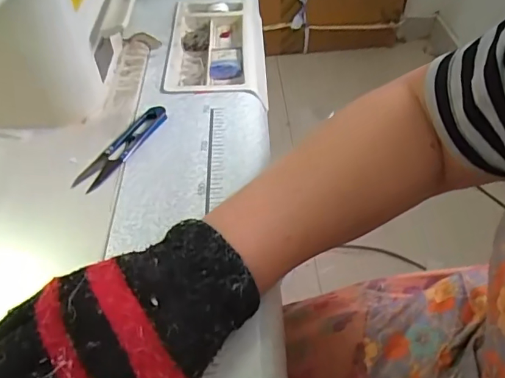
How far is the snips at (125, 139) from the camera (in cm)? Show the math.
Edge pixels: (73, 187), (157, 106)
Real span ≈ 9.7 cm
Apparent span = sqrt((157 - 73)^2 + (187 - 106)^2) = 117 px
Focal length ≈ 480 px
Depth = focal length * real span / apparent span = 480 * 9.7 / 117 = 39.8 cm
